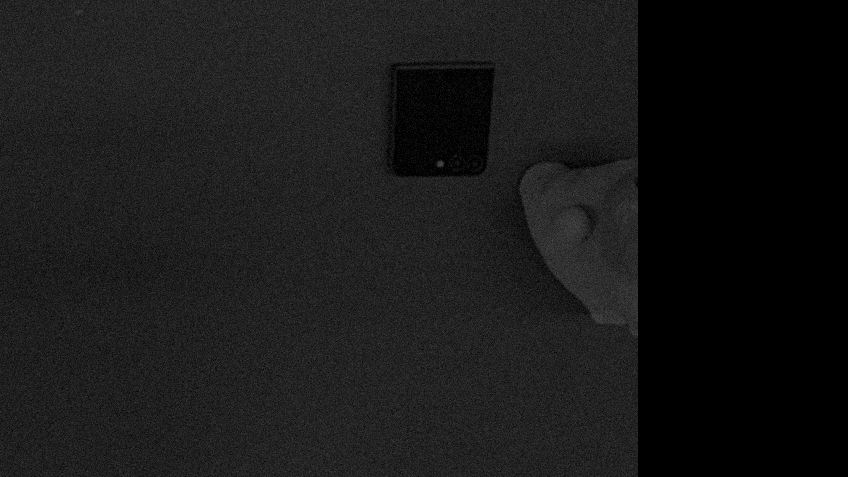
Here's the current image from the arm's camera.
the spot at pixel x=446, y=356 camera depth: 0.639 m.
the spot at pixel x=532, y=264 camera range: 0.622 m.
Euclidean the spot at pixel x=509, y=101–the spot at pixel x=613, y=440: 0.310 m.
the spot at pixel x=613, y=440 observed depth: 0.678 m.
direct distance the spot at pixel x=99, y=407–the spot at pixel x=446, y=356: 0.292 m.
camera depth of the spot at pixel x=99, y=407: 0.627 m.
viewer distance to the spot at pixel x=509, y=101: 0.580 m.
